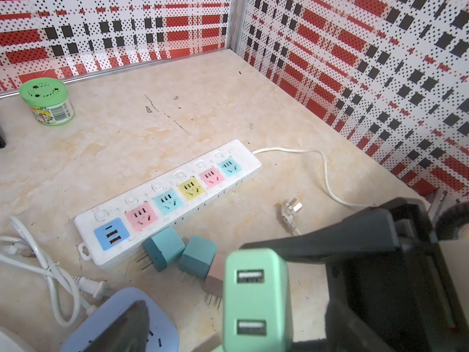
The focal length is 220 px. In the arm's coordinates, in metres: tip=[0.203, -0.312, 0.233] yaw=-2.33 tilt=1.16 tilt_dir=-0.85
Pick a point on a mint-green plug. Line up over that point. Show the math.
Mint-green plug: pixel (254, 306)
Going straight down, the gripper lands at: (235, 314)
Offset right in the image ≈ 0.006 m
Offset up in the image ≈ 0.001 m
Image right, in the arm's axes = (cos(yaw), sin(yaw)) = (cos(-2.33), sin(-2.33)) = (-0.688, -0.725)
Image up, in the arm's axes = (-sin(yaw), cos(yaw)) = (0.725, -0.688)
Move = offset right × image right + offset up × image up = 0.006 × (-0.688, -0.725) + 0.001 × (0.725, -0.688) = (-0.003, -0.005) m
Goal = tip + move = (0.203, -0.312) + (-0.003, -0.005) = (0.200, -0.317) m
Length of the move = √((-0.003)² + (-0.005)²) = 0.006 m
Already lined up (within 0.02 m)? 0.006 < 0.02, so yes
